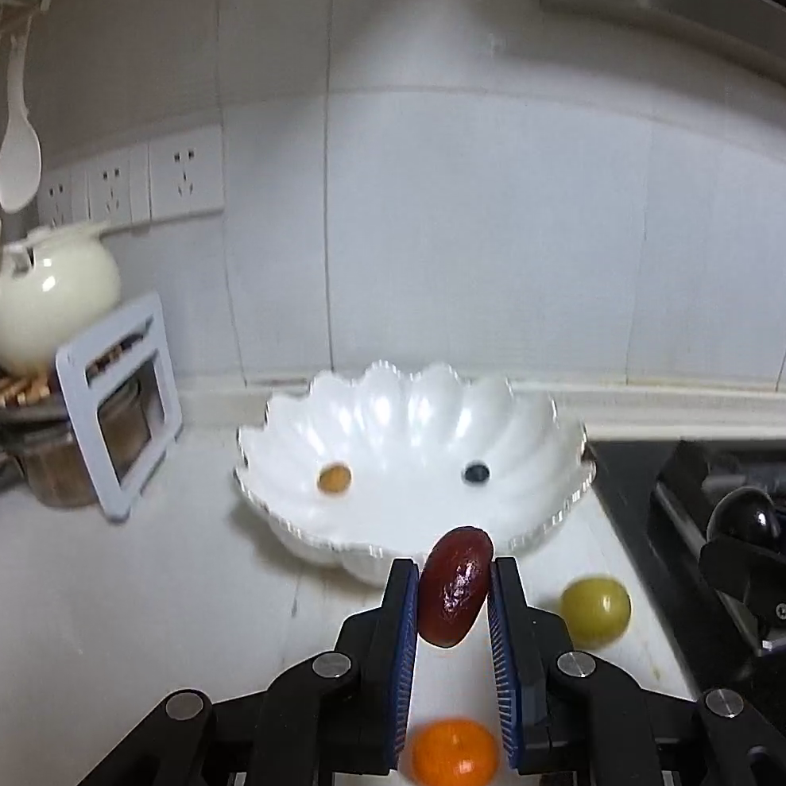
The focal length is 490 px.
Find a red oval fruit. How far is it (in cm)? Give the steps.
Position in the image: (459, 562)
Opposite edges: (434, 645), (473, 527)
Span in pixels = √((473 − 434)² + (645 − 527)²) = 124 px
True span ≈ 3.2 cm
Distance = focal length × true span / span in pixels = 490 × 3.2 / 124 = 12.6 cm
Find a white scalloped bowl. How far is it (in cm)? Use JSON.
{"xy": [407, 433], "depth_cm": 48.7}
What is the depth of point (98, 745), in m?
0.193
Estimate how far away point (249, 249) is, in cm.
44.0
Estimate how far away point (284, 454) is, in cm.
40.4
